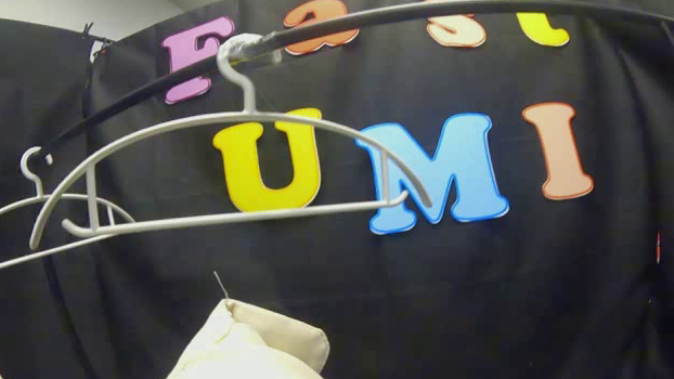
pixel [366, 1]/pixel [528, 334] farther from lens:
Pixel [366, 1].
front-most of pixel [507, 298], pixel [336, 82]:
Pixel [507, 298].
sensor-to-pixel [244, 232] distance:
96.3 centimetres.
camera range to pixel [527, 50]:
88.4 centimetres.
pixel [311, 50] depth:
99.2 centimetres.
